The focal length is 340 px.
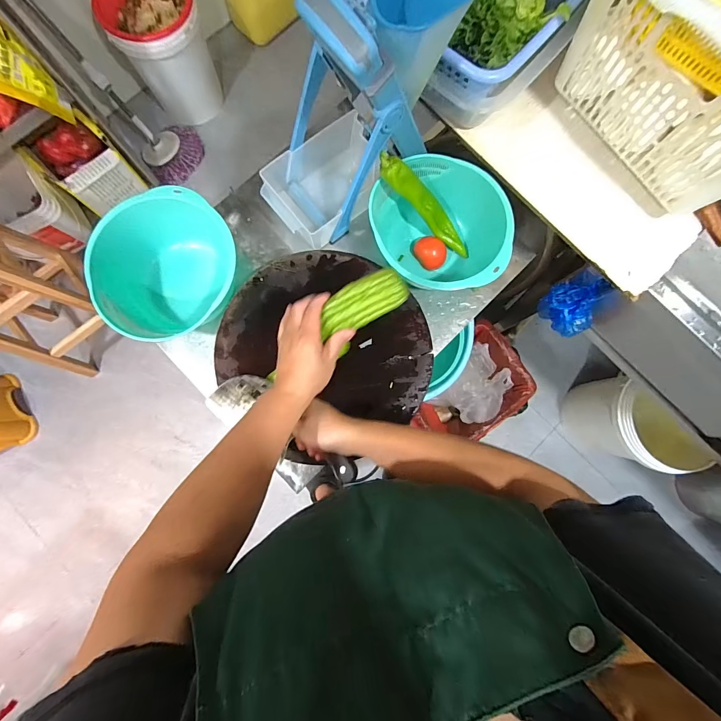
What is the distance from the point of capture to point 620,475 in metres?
1.21

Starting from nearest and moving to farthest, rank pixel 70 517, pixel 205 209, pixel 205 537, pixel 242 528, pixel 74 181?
pixel 205 537
pixel 242 528
pixel 205 209
pixel 74 181
pixel 70 517

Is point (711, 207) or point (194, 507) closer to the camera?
point (194, 507)

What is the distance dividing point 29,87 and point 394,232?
3.066 ft

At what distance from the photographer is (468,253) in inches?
24.41

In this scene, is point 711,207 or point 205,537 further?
point 711,207

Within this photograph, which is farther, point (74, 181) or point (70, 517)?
point (70, 517)

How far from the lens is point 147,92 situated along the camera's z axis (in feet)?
4.36

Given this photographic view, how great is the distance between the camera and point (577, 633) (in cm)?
17.8

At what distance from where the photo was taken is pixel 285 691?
178mm

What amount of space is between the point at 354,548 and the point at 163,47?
1553 millimetres

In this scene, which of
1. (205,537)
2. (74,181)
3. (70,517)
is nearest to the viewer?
(205,537)

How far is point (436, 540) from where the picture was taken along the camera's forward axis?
0.810 ft

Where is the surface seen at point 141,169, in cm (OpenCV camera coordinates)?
(-74.8, -65.5, 117.7)

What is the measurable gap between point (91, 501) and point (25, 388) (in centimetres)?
46.8

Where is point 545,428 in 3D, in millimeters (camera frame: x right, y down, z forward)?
(685, 252, 1271)

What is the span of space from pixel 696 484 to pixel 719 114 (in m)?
1.17

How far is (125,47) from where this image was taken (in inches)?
41.48

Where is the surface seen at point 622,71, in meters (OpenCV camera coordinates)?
(0.361, -0.398, 0.473)

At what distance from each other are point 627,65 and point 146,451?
5.063 feet

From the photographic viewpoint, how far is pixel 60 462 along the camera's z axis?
1192 mm

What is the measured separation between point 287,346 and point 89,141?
1156mm

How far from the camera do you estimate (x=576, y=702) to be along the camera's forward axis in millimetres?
166
